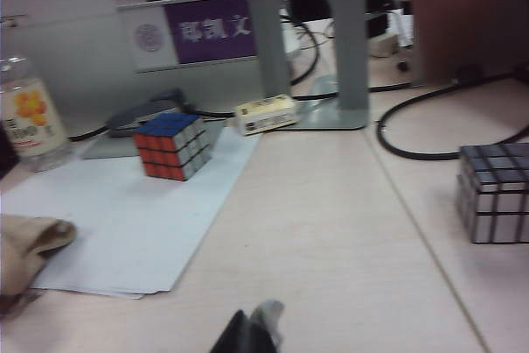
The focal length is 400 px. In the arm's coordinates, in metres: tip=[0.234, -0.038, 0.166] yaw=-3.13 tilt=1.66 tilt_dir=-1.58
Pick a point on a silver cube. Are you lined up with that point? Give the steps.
Silver cube: at (509, 191)
Where the gripper would land if lowered straight down: below the picture
Gap right in the picture: about 0.149 m
Gap up in the picture: about 0.171 m
Picture right, in the arm's axes = (cos(yaw), sin(yaw)) = (cos(-3.13), sin(-3.13)) = (-1.000, -0.012)
Picture up, in the arm's axes = (-sin(yaw), cos(yaw)) = (0.012, -1.000)
Move = gap right * picture right + gap up * picture up = 0.149 * (-1.000, -0.012) + 0.171 * (0.012, -1.000) = (-0.147, -0.173) m
New position = tip + move = (0.234, -0.038) + (-0.147, -0.173) = (0.087, -0.211) m
Distance to move = sqrt((-0.147)^2 + (-0.173)^2) = 0.227 m
Lined up (within 0.02 m)? 0.227 >= 0.02, so no
